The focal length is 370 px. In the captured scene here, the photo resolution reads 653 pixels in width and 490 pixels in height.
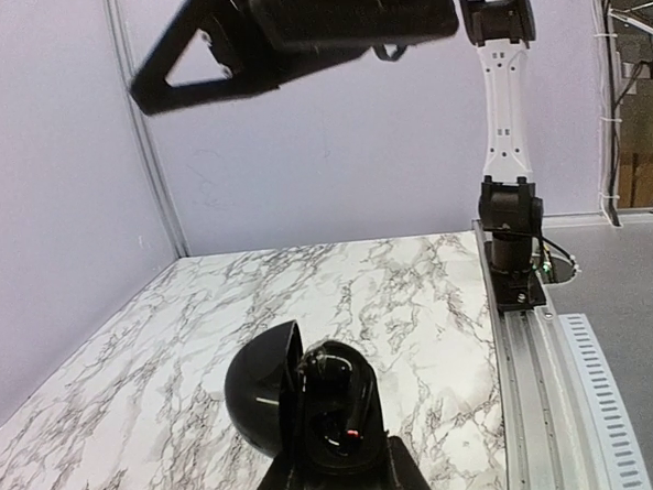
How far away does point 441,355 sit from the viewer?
39.8 centimetres

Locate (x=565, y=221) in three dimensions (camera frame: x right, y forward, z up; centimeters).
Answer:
(46.4, 62.1, 4.9)

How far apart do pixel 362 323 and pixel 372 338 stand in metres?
0.038

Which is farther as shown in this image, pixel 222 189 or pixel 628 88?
pixel 222 189

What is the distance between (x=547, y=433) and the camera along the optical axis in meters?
0.265

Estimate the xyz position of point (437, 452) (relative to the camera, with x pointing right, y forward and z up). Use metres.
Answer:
(0.097, 0.283, -0.183)

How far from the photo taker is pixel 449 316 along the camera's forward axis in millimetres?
456

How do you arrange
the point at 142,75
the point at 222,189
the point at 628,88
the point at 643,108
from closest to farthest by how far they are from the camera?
the point at 142,75 < the point at 628,88 < the point at 222,189 < the point at 643,108

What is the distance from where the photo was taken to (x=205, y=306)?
2.085 ft

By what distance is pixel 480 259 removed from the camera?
22.54 inches

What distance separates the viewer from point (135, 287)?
0.791m

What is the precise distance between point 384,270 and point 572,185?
1.379 ft

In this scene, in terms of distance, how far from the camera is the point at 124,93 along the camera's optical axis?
2.558ft

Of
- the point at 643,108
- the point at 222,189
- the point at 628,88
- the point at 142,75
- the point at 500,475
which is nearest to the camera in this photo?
the point at 142,75

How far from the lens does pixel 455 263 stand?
0.576 m

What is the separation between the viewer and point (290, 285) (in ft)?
2.085

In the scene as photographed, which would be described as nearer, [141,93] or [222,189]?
[141,93]

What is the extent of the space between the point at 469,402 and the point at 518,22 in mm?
447

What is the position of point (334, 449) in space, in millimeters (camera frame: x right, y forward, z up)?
(1, 78, -48)

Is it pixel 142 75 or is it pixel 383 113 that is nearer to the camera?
pixel 142 75

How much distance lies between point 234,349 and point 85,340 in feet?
1.185

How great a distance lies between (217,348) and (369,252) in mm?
324

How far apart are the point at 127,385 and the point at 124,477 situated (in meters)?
0.174
